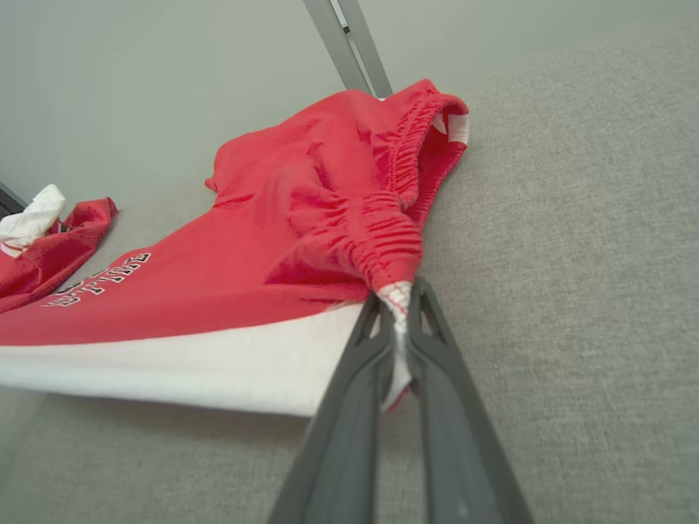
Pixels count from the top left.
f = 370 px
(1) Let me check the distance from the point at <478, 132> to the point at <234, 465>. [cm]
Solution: 23.4
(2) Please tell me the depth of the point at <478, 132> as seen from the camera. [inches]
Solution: 9.6
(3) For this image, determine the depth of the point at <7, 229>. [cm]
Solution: 42.0
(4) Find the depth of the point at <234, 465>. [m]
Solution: 0.164
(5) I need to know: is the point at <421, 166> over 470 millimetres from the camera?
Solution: No.
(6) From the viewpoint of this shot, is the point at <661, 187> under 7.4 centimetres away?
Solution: No.
